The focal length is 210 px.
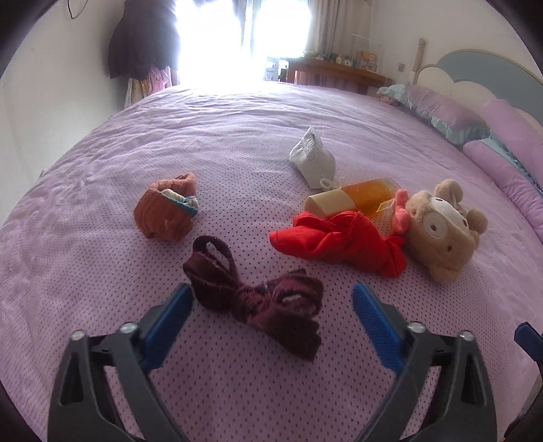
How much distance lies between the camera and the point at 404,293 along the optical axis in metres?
0.14

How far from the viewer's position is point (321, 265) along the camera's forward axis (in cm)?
15.4

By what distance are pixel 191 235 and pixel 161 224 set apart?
0.04m

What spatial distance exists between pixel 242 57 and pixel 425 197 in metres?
2.49

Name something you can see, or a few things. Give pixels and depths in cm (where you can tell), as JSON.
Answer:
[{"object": "purple bed", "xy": [238, 136], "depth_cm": 31.8}, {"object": "wooden desk", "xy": [336, 71], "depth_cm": 147.1}, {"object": "blue headboard", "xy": [485, 65]}, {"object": "dark maroon knotted cloth", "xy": [258, 299]}, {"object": "orange bottle", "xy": [360, 199], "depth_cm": 17.9}, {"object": "red cloth", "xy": [343, 241], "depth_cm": 13.9}]

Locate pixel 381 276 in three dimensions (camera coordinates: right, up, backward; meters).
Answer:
(0.089, -0.040, -0.150)

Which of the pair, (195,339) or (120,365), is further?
(195,339)

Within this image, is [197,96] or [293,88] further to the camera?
[293,88]

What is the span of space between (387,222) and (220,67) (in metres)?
2.58

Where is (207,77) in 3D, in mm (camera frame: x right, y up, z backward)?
(-766, 1770, -1909)

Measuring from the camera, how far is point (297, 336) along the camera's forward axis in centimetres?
9.0

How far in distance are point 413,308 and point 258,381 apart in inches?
4.97

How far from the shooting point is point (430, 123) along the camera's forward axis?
0.77 m

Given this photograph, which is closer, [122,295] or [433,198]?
[122,295]

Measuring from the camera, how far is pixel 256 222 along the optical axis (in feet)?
0.58

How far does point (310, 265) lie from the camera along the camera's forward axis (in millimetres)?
154

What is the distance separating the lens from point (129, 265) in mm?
135

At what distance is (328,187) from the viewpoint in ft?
0.69
